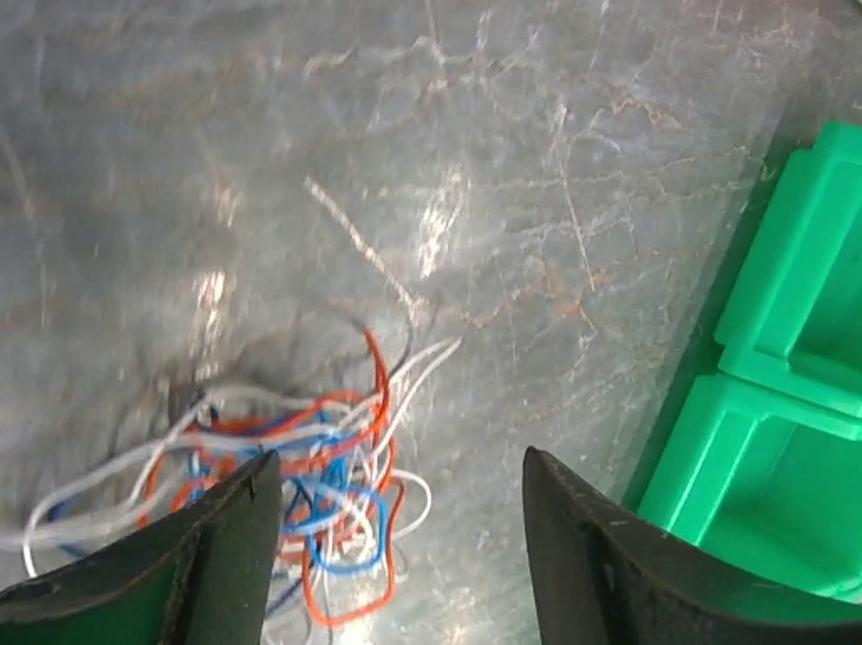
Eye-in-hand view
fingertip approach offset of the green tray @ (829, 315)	0.213 m
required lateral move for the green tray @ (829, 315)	right
